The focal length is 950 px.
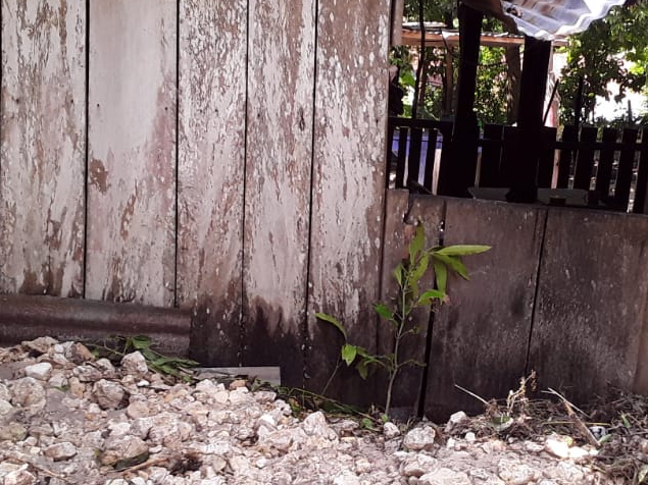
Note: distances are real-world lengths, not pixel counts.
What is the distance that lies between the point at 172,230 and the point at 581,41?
23.6 feet

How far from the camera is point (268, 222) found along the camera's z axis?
3719 millimetres

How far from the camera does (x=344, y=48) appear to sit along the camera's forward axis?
3.60 m

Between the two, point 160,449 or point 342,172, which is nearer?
point 160,449

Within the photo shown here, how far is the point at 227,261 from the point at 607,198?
4100mm

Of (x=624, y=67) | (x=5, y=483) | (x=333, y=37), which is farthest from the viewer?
(x=624, y=67)

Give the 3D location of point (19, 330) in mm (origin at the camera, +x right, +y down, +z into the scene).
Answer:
(-1152, 337, 3712)

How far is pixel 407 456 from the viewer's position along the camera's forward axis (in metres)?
3.11

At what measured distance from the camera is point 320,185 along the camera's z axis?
369cm

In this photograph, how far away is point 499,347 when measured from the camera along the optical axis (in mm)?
3830

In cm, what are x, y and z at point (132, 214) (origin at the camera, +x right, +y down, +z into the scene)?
(-73, -11, 372)

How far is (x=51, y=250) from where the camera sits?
3742 millimetres

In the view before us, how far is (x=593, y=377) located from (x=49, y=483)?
2.12m

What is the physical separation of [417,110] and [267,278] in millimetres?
5434

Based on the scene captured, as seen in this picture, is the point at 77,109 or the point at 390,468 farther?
the point at 77,109

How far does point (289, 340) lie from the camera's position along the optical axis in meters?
3.82

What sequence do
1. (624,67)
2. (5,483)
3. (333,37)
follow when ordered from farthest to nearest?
(624,67) → (333,37) → (5,483)

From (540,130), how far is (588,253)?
3.41m

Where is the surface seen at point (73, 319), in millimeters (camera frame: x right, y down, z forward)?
(-954, 297, 3726)

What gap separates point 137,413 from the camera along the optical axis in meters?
3.18

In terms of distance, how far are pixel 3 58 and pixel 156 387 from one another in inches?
53.1

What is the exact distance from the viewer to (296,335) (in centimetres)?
381

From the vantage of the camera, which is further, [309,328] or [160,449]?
[309,328]
